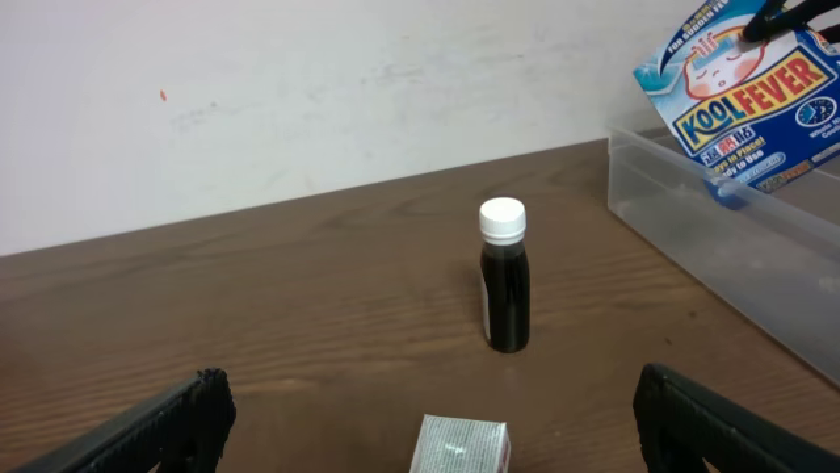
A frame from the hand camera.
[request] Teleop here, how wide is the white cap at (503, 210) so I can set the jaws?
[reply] ~30 mm
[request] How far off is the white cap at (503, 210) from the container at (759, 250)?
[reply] ~179 mm
